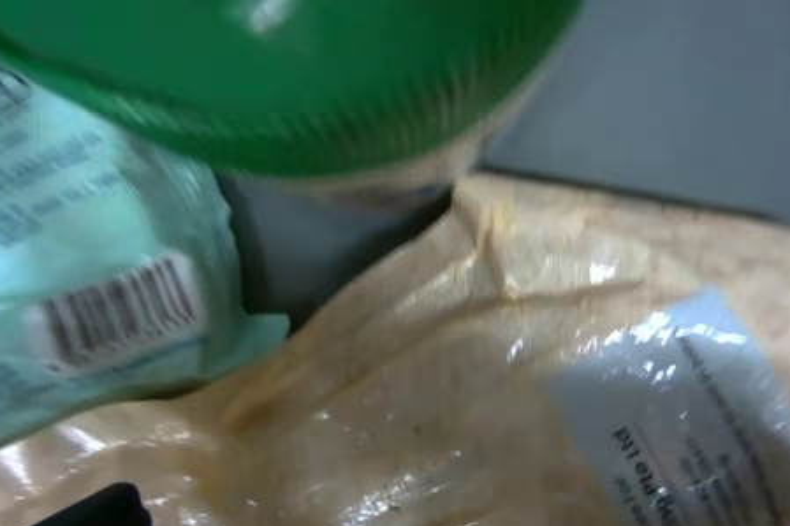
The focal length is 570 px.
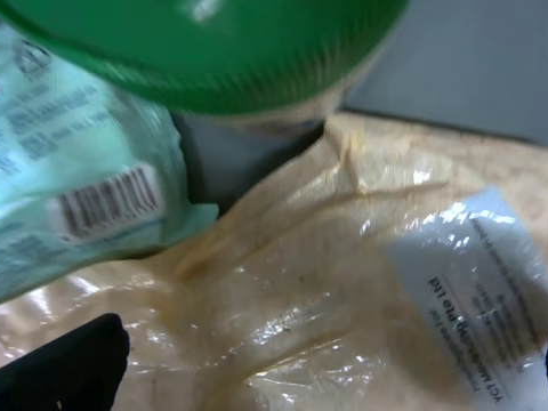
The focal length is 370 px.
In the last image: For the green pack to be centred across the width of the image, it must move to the right.
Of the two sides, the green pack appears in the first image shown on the left.
